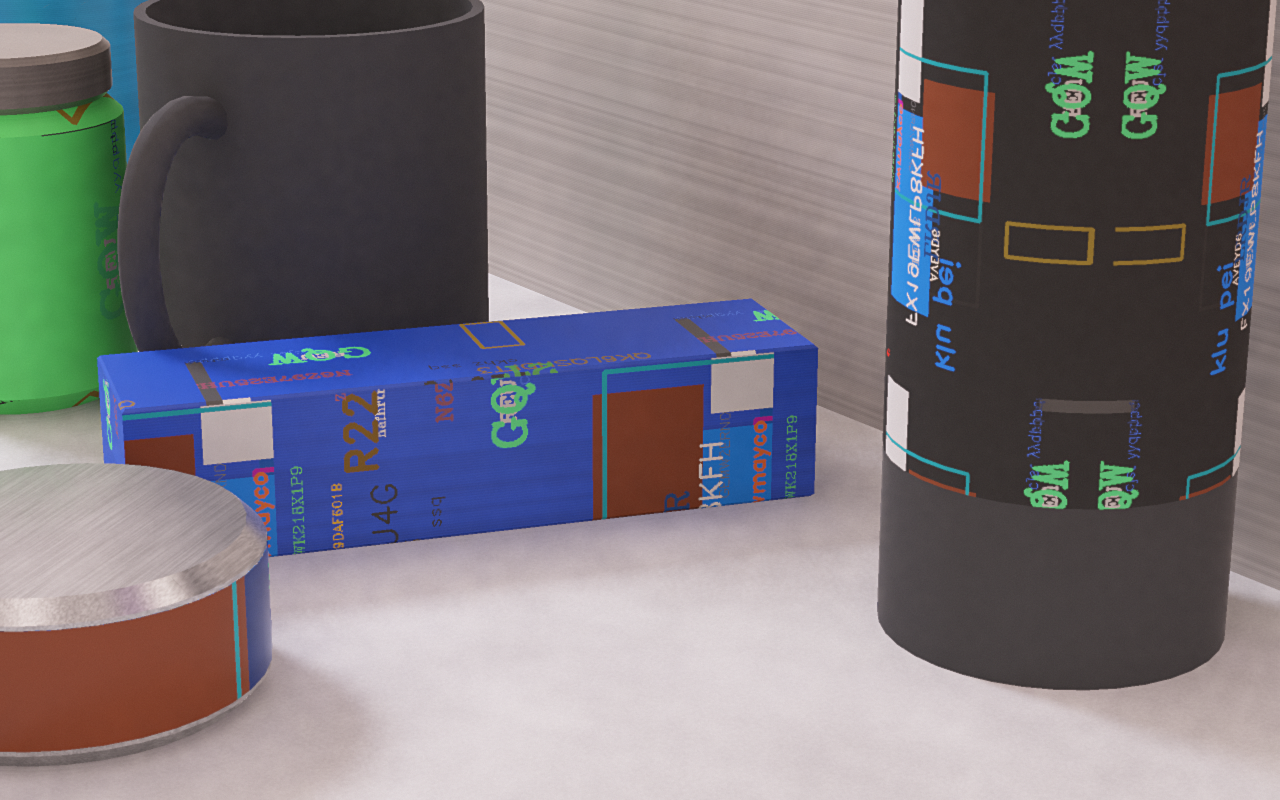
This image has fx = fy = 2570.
closer to camera (the mug located at (x=305, y=170) vs pixel (x=943, y=350)): pixel (x=943, y=350)
closer to camera (pixel (x=1011, y=623) vs pixel (x=193, y=216)): pixel (x=1011, y=623)
closer to camera (the box located at (x=479, y=422) vs pixel (x=929, y=260)): pixel (x=929, y=260)
closer to camera (pixel (x=1265, y=315) vs pixel (x=1093, y=93)): pixel (x=1093, y=93)
pixel (x=1066, y=517) depth: 521 millimeters
Distance (pixel (x=193, y=216), pixel (x=1265, y=315)): 267 millimeters
the mug located at (x=305, y=170) to the box located at (x=479, y=422) dist: 85 millimeters
